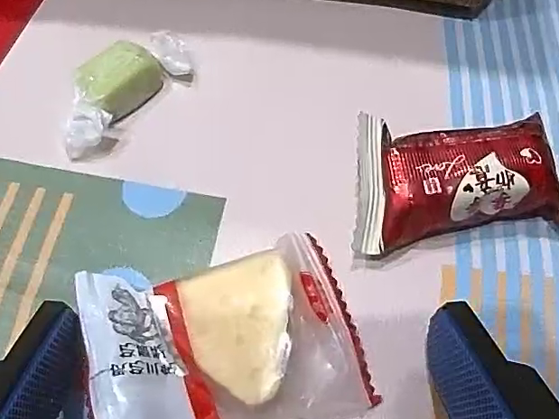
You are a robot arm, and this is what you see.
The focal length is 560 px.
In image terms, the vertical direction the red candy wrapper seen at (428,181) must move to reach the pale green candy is up.
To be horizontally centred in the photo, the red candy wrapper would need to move left.
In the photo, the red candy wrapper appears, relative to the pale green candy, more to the right.
